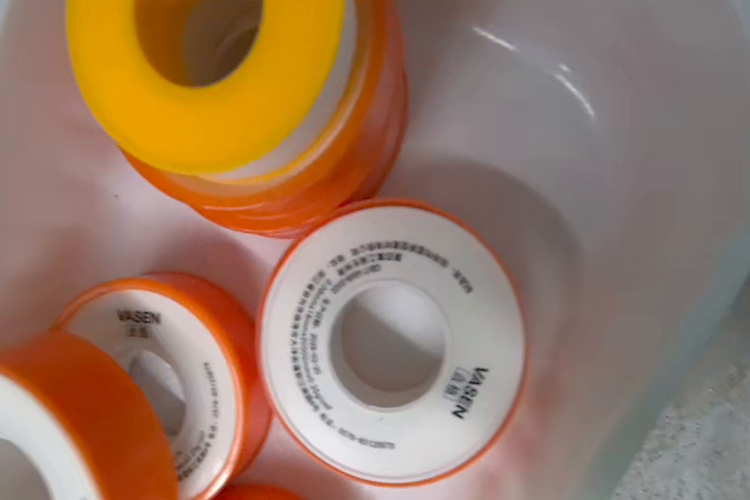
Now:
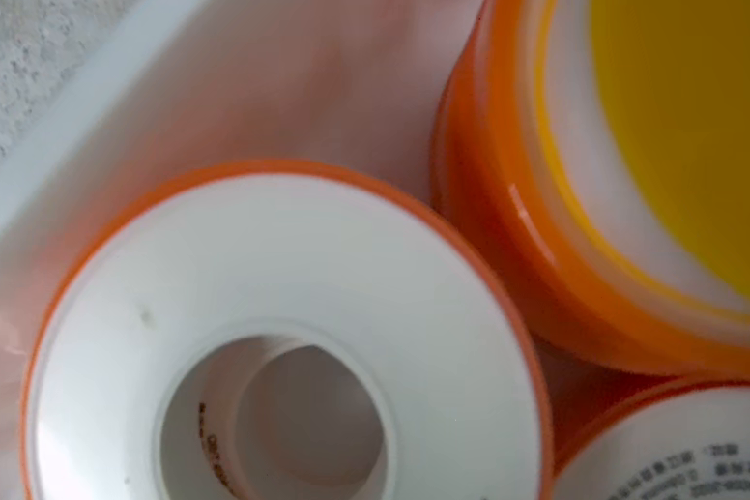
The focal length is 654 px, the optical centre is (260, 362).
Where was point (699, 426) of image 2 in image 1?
[318, 254]
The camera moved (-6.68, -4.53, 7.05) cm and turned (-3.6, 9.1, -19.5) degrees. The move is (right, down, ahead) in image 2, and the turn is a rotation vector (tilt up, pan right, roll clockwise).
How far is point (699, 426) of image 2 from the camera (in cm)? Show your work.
Match in image 1: (318, 254)
Lens distortion: small, but non-square pixels can throw off triangulation
Depth ≈ 10.2 cm
